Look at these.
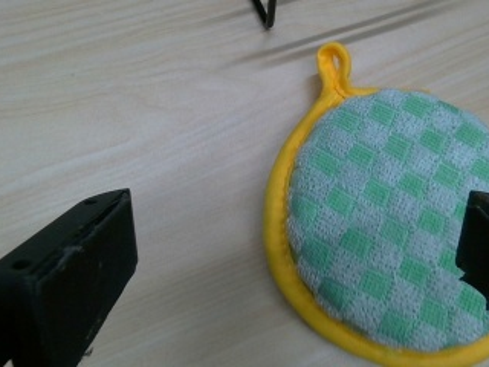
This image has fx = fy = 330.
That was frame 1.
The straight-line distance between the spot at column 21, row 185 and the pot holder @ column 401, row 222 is 16.3 centimeters.
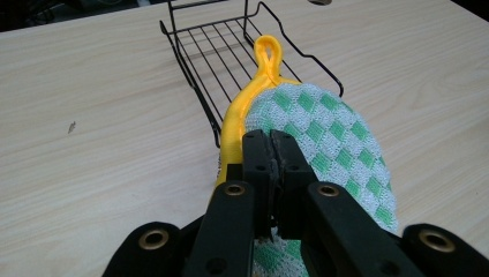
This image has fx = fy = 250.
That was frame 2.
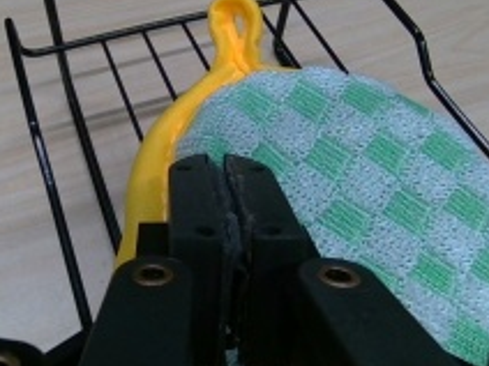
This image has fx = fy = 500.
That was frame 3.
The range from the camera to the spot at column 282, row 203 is 9.4 centimeters.
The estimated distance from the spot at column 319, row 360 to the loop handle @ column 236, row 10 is 13.6 centimeters.
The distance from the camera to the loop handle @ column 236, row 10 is 17.4 centimeters.
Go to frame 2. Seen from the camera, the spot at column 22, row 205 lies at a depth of 22.6 centimeters.
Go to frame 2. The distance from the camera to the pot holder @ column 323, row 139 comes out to 14.5 centimeters.
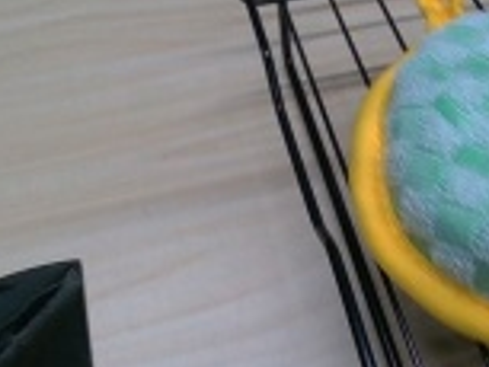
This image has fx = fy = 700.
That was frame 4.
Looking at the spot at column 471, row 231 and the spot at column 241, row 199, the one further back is the spot at column 241, row 199.
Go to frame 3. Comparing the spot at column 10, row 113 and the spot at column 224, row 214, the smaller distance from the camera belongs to the spot at column 224, row 214.
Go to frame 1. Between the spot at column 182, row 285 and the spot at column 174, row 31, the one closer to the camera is the spot at column 182, row 285.
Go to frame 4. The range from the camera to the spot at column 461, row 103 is 18.2 centimeters.
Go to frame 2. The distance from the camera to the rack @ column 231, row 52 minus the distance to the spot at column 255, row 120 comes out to 22.8 centimeters.
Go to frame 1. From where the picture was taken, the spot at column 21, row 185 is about 15.5 centimeters away.
